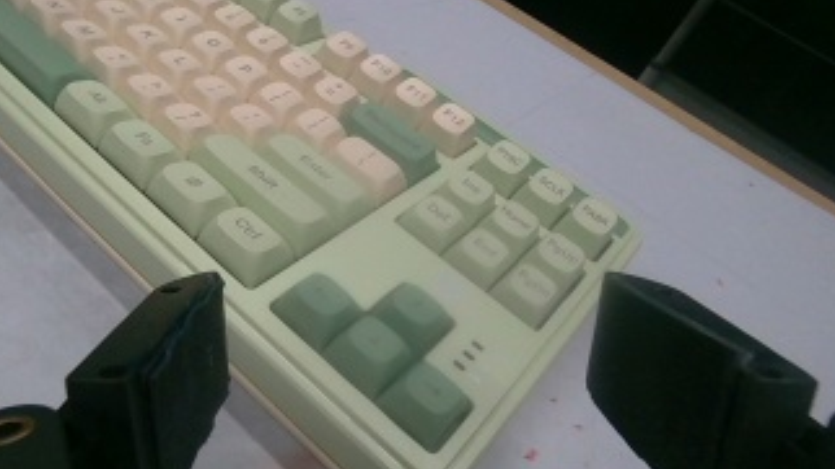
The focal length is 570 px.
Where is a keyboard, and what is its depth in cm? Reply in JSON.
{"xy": [258, 156], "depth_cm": 18.0}
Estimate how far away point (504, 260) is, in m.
0.18
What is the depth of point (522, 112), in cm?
33.2
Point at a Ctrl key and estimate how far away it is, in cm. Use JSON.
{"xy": [250, 247], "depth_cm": 15.5}
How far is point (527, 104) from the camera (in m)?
0.34
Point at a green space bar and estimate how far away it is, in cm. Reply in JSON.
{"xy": [35, 58], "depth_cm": 18.1}
